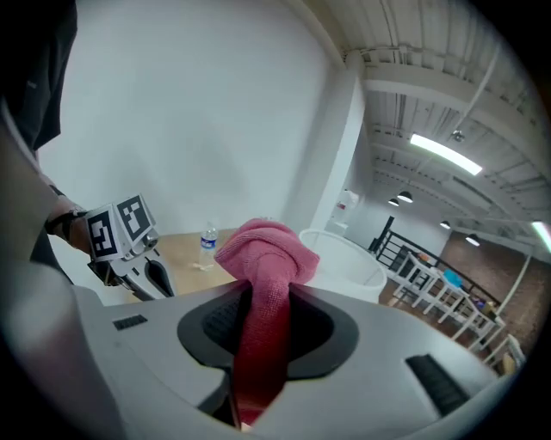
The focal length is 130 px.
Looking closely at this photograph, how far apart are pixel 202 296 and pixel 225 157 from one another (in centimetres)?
76.1

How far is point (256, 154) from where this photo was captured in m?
0.820

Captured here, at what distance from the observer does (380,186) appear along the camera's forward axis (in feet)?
14.814

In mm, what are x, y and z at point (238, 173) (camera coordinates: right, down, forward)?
(-204, -281, 791)

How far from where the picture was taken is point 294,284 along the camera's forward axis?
94 mm

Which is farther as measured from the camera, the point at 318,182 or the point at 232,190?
the point at 318,182

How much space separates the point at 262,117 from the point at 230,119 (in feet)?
0.752

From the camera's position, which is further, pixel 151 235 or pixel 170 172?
pixel 170 172

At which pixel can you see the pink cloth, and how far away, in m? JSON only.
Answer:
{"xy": [262, 258], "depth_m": 0.101}

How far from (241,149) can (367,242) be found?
5.897 meters

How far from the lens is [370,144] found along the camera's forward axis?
2496mm

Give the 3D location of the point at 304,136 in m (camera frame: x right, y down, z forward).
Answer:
(0.301, -0.731, 1.041)

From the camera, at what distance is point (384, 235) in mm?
3114

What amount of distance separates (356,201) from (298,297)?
2.020 metres

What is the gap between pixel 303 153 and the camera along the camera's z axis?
113.5 centimetres

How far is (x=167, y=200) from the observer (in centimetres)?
55.5

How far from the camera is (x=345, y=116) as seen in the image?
964 mm

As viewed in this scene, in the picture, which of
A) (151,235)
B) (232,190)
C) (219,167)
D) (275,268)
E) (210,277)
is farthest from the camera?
(232,190)
